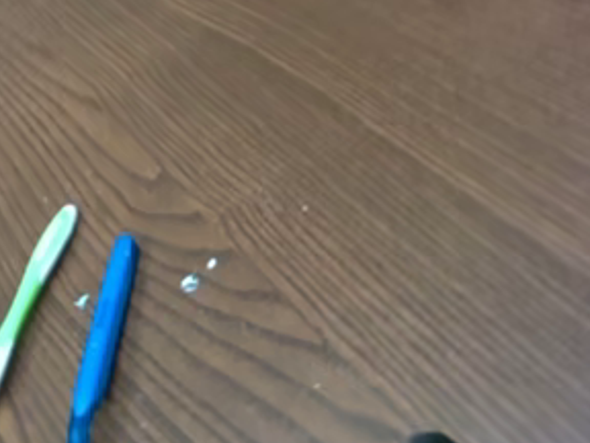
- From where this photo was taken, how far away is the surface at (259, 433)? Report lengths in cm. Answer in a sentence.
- The depth is 25.9 centimetres.
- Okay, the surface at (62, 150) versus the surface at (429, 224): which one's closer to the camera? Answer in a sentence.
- I'd say the surface at (429, 224).
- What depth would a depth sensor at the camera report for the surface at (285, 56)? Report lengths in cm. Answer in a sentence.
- I'd say 38.4 centimetres.
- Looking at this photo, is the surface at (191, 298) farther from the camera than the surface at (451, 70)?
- no
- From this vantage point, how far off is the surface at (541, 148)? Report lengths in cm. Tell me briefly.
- Depth: 31.6 centimetres.
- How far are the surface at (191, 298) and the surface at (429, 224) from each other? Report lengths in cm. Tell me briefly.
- 11.0 centimetres or so.
